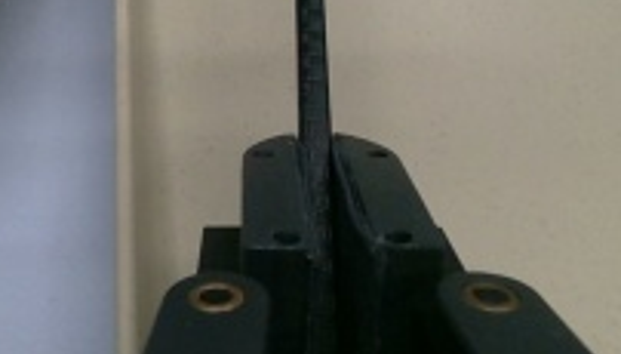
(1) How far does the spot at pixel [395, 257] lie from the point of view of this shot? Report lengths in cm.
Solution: That's 7.5 cm.
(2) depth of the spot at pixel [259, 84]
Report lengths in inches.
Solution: Roughly 5.7 in from the viewpoint.
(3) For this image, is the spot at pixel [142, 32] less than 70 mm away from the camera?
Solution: no
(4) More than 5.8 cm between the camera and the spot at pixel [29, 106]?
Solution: yes
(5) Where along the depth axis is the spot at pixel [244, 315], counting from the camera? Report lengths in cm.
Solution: Roughly 6.8 cm.
